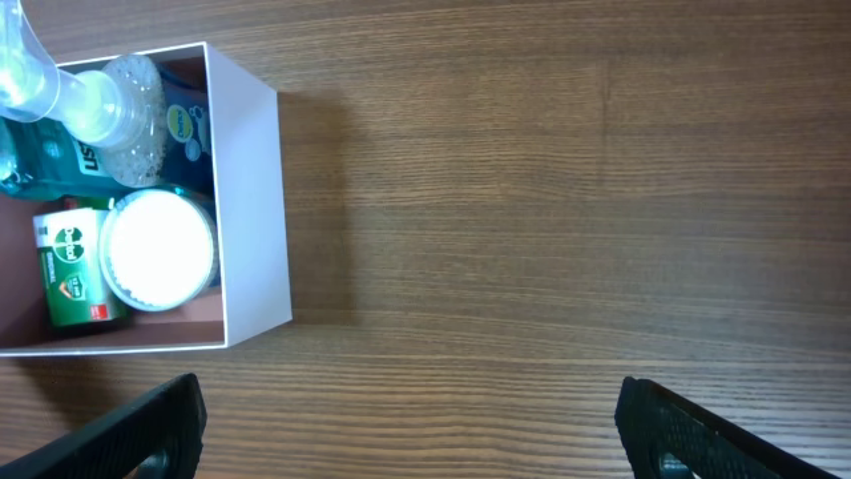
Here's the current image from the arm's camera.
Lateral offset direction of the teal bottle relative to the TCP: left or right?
The teal bottle? left.
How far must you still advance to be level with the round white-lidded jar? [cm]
18.6 centimetres ahead.
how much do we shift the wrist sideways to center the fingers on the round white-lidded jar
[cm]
Just about 17.5 centimetres left.
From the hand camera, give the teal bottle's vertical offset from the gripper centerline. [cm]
The teal bottle is 0.3 centimetres up.
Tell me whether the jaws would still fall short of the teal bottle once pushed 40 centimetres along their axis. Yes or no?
no
